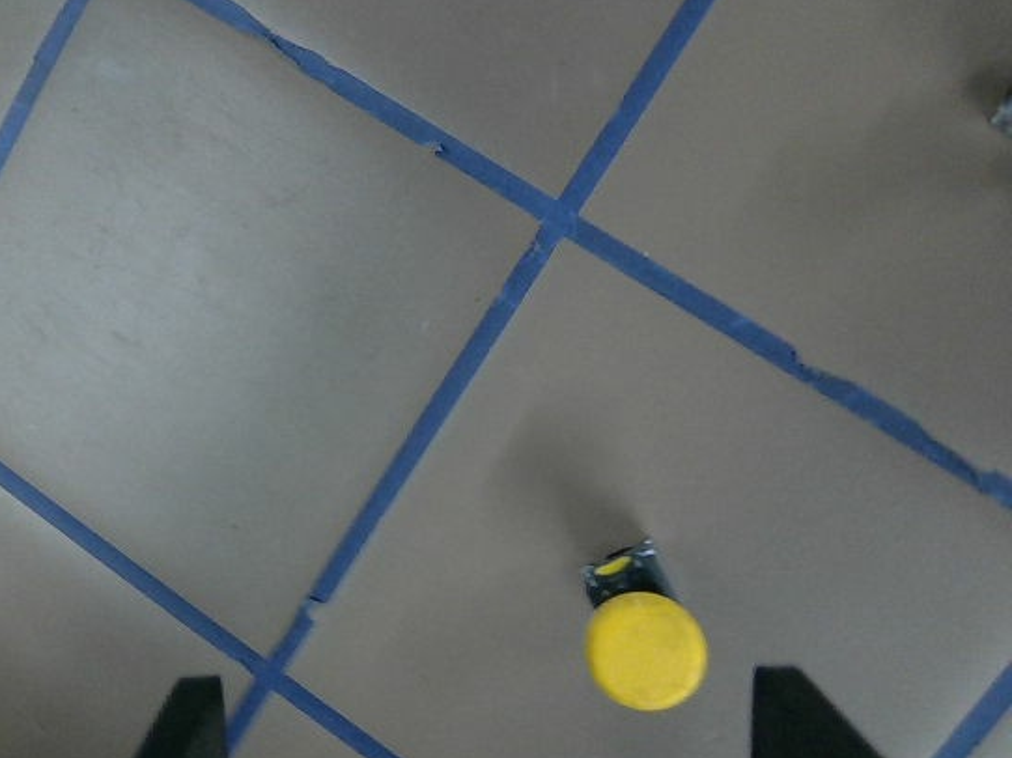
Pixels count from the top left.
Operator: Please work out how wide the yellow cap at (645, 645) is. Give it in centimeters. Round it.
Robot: approximately 4 centimeters
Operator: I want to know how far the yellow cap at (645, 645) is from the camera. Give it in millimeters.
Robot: approximately 280 millimeters
